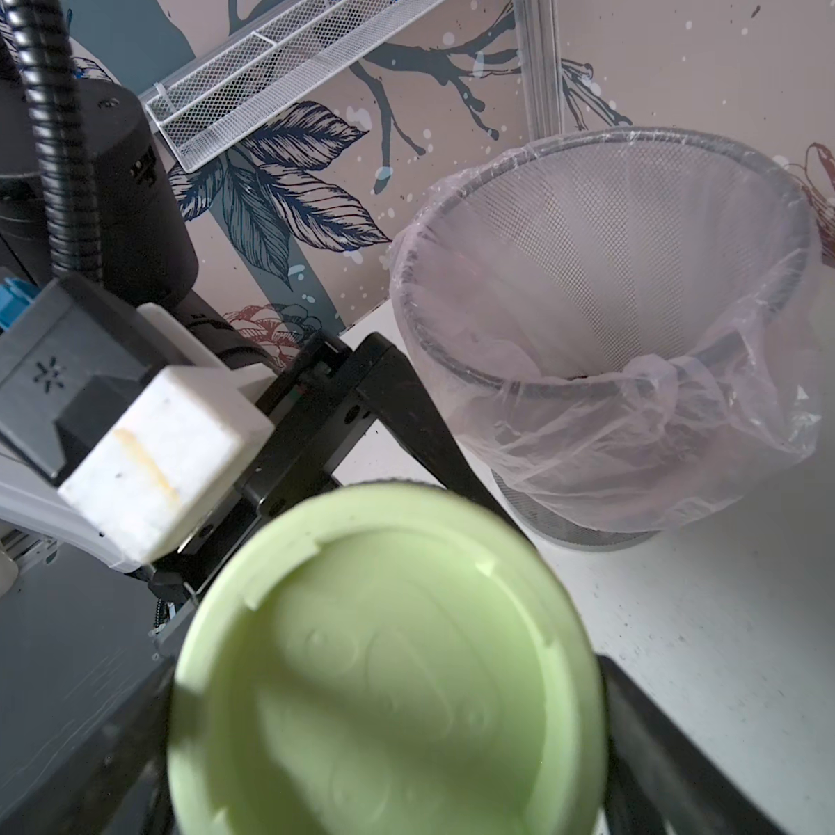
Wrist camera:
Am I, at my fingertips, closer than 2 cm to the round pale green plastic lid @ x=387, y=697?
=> Yes.
